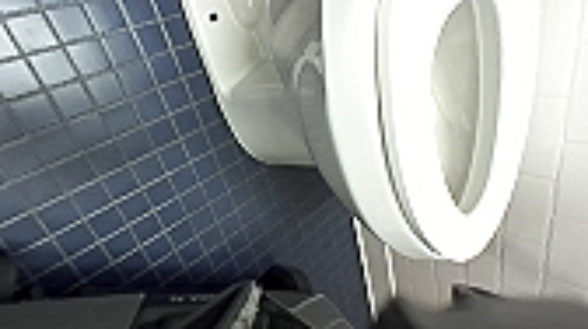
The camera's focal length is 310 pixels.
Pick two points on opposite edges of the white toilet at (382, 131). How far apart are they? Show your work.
Real size: about 51.0 cm
Edges: (236, 131), (523, 131)
Apparent size = 523 - 236 = 287 px
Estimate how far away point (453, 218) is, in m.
0.41
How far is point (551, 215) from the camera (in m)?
0.57
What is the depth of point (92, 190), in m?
0.54
